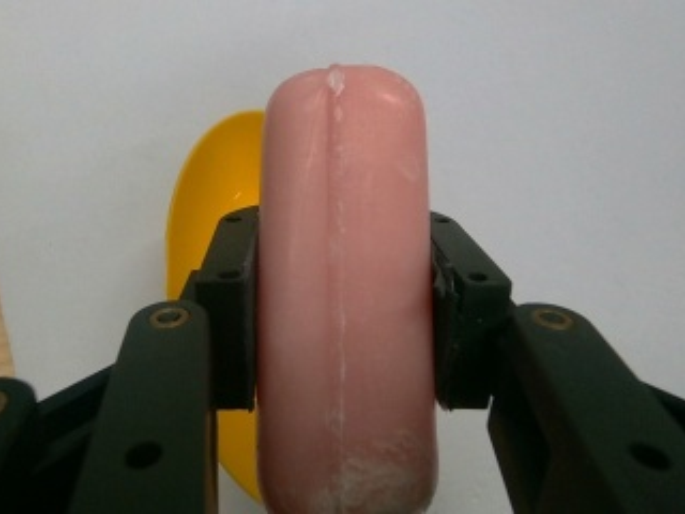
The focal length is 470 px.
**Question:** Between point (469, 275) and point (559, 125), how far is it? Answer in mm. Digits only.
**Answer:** 191

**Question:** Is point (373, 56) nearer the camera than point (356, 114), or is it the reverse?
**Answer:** point (356, 114)

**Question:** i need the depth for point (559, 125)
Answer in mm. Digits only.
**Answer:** 234

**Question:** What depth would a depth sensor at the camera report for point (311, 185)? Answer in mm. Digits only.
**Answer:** 72

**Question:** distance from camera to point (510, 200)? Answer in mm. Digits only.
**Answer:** 218

